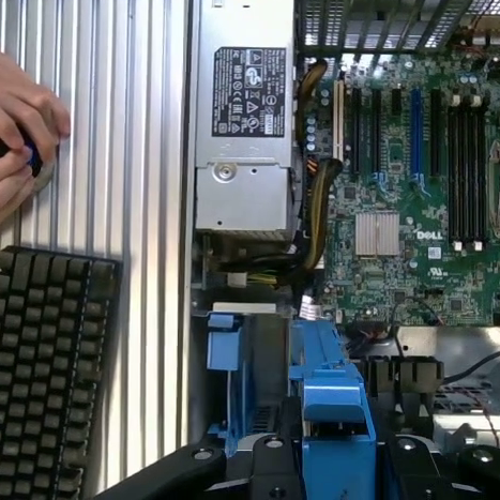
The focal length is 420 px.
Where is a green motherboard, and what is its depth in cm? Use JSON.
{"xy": [424, 248], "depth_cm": 42.7}
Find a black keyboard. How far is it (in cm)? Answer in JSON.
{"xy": [54, 304], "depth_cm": 41.7}
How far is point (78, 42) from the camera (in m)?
0.463
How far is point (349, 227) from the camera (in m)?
0.429
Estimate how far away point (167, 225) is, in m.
0.456
